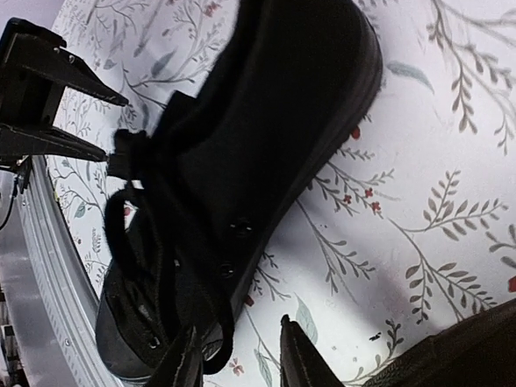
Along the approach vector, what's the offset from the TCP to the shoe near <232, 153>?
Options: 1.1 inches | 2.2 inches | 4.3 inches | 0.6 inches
1.1 inches
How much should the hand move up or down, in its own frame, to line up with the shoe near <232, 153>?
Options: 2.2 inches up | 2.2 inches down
2.2 inches up
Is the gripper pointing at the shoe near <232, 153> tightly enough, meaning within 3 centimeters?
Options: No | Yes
No
